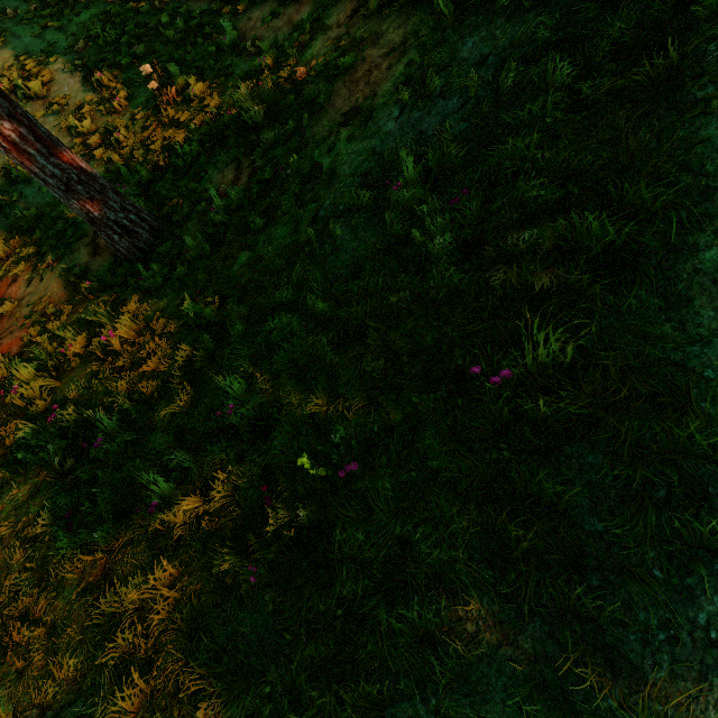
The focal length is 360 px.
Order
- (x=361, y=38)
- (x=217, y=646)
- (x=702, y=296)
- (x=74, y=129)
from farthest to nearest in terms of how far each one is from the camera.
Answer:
(x=74, y=129) > (x=361, y=38) > (x=217, y=646) > (x=702, y=296)

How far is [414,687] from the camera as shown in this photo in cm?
183

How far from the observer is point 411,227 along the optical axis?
2873 millimetres

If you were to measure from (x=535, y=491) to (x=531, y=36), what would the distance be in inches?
129

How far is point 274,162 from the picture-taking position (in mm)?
4730

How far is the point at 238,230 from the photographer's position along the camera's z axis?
15.0ft

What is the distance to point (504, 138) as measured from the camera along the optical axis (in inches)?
100.0

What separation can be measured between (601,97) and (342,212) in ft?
6.74

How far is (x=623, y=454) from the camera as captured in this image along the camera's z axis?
175 centimetres

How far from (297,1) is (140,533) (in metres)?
9.34

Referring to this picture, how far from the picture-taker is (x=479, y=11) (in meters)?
3.18

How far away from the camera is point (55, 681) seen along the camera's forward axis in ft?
8.39

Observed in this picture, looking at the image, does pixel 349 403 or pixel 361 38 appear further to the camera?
pixel 361 38

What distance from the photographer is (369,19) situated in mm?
4543

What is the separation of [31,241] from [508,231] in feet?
30.2

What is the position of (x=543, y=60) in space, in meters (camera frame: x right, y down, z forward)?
(1.28, -2.08, 2.50)

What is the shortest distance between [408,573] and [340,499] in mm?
624

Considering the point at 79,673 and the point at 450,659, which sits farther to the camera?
the point at 79,673

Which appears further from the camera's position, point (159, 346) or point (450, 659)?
point (159, 346)

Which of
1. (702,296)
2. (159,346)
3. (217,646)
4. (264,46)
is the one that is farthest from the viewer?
(264,46)

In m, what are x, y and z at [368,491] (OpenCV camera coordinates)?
(0.06, 0.87, 2.35)

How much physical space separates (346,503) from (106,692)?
6.78 ft

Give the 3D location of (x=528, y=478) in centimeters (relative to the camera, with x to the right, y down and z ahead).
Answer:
(91, 64, 193)
